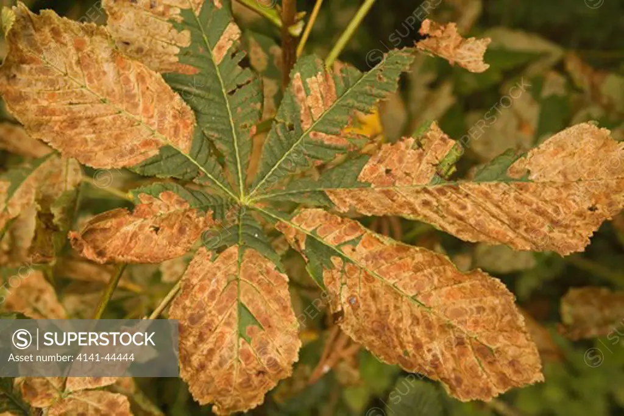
> Measure how much further back pixel [33, 179] is relative to pixel [237, 213]. Give it in meters. Digits only.
0.07
> Tell me the distance between pixel [200, 29] and the green leaflet seen at [322, 114]. Give it in meters. Digits only.
0.07
> Distance, pixel [213, 4] to pixel [237, 213]? Give it in meters. Digits only.
0.10
